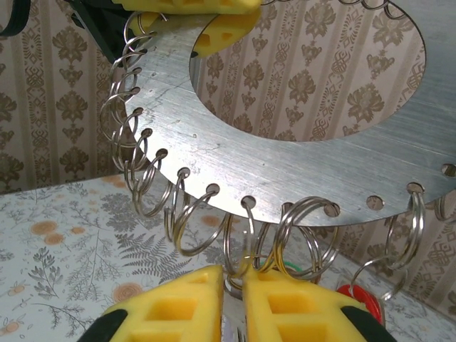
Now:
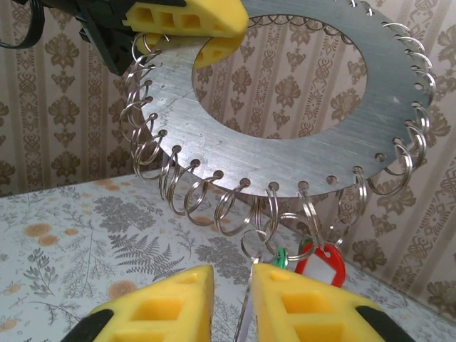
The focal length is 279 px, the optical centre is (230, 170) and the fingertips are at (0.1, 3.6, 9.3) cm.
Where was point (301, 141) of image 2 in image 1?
[330, 144]
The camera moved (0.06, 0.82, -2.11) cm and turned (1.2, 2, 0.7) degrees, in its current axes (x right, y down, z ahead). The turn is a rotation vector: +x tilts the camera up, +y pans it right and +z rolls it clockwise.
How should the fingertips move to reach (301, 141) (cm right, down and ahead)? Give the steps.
Match in image 1: (330, 144)
Lens distortion: small
Without the rotation = (330, 144) rotated by (-1.2, -2, -0.7) degrees = (319, 149)
Parallax in x = 319 - 301 = 18 px
Pixels from centre = 319 - 230 = 89 px
Depth = (focal length * move right - pixels from centre * move ahead) / parallax = (279 * 0.06 - 89 * (-2.11)) / 18 = (16.74 - (-187.79)) / 18 = 204.53 / 18 = 11.4 cm
Right of the camera = (x - centre x) * depth / focal length = (301 - 230) * 11.4 / 279 = 2.9 cm
Down from the camera = (y - centre y) * depth / focal length = (141 - 170) * 11.4 / 279 = -1.2 cm
Offset = (right, down, depth) - fingertips = (2.9, -1.2, 11.4) - (0.1, 3.6, 9.3) = (2.8, -4.8, 2.1) cm
Between the fingers? no
